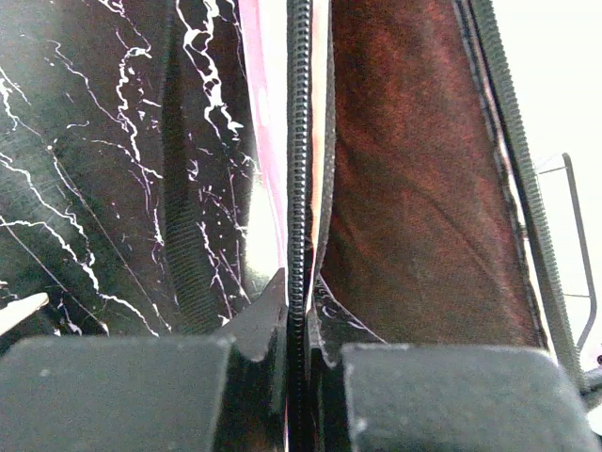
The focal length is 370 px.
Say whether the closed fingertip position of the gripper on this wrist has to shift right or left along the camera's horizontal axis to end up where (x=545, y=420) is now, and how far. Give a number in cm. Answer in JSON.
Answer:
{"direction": "right", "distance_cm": 2.2}

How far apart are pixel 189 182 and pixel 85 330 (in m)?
0.121

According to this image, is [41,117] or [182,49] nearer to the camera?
[41,117]

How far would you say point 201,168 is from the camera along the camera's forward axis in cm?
28.0

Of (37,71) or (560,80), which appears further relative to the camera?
(560,80)

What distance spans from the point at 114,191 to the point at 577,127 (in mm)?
586

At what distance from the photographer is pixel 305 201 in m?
0.091

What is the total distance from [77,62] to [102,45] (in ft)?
0.067

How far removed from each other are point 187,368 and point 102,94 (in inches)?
10.00

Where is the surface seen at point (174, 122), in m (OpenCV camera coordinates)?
(-0.094, -0.078, 0.268)

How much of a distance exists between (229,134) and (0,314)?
7.38 inches

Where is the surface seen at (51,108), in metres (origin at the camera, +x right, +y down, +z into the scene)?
(-0.154, -0.074, 0.222)

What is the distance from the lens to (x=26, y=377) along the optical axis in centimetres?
3.2

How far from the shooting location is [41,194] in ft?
0.720

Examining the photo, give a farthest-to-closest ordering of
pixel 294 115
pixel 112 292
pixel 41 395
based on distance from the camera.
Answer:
1. pixel 112 292
2. pixel 294 115
3. pixel 41 395

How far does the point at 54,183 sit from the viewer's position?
22.3 cm

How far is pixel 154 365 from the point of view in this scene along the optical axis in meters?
0.035

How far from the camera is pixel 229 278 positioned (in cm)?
29.4

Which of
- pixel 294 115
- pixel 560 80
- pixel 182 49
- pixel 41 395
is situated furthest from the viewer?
pixel 560 80

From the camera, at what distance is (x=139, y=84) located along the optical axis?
25.3cm

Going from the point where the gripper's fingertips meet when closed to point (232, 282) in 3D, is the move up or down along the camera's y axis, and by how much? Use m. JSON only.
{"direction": "down", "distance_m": 0.023}

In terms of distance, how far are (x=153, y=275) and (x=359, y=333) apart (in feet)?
0.696

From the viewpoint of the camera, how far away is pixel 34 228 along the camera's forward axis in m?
0.217

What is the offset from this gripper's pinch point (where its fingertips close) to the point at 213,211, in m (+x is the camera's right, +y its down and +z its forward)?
(-0.067, -0.033, 0.138)

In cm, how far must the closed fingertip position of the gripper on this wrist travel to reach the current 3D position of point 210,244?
15.3

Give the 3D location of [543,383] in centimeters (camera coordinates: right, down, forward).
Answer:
(2.1, 1.3, 3.1)

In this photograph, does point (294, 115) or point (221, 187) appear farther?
point (221, 187)
